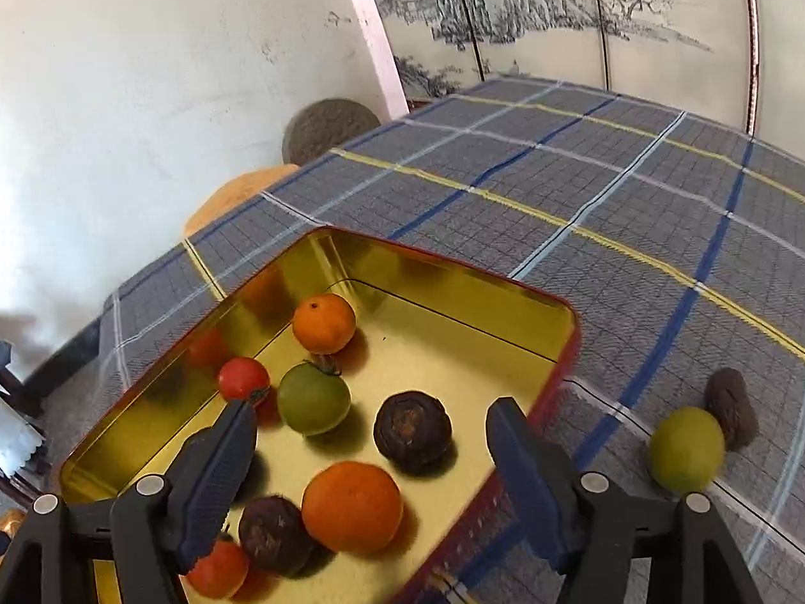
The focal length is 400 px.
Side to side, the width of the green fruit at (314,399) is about 36mm.
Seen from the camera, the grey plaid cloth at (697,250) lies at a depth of 202mm.
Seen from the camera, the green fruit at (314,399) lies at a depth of 180mm.
